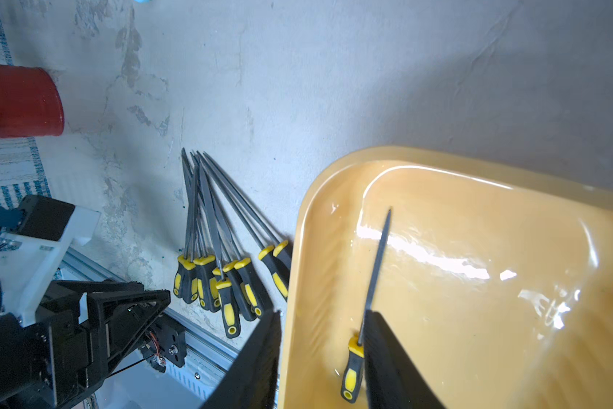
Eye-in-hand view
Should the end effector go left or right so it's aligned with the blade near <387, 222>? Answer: right
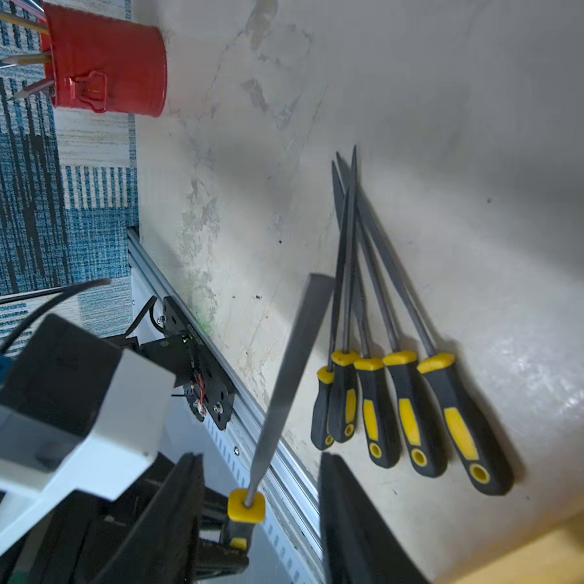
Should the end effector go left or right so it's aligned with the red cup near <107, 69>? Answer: left
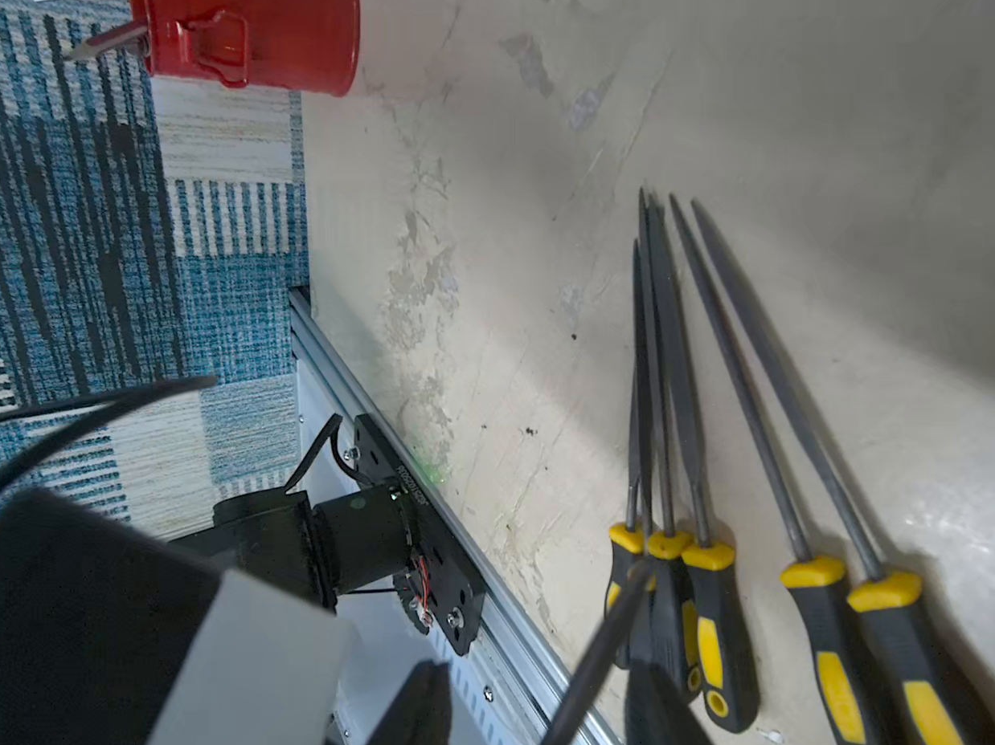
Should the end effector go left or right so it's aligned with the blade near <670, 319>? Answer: right
